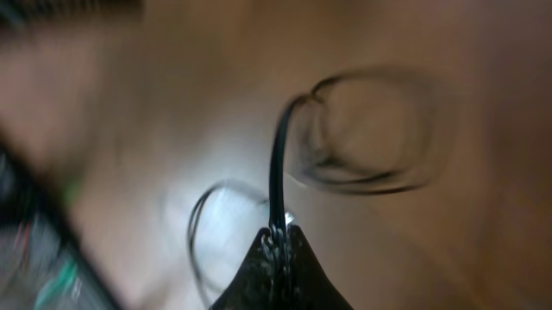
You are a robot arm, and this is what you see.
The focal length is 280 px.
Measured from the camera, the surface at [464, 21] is 13 inches away.
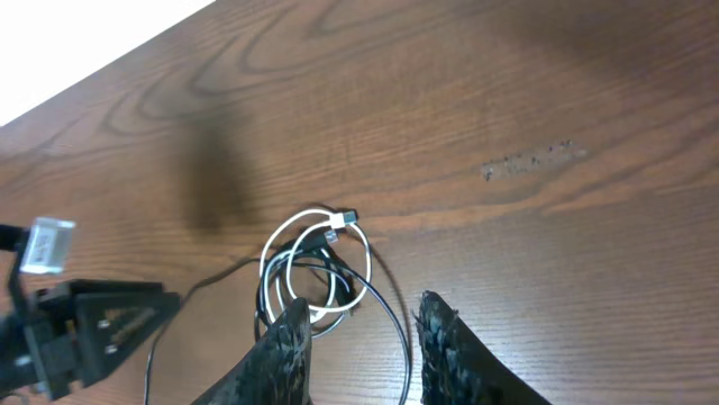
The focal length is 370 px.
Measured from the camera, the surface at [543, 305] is 12 inches away.
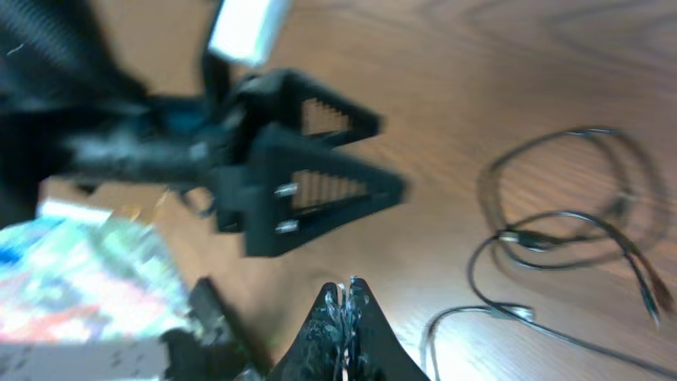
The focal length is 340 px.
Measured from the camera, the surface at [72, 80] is 6 inches away.
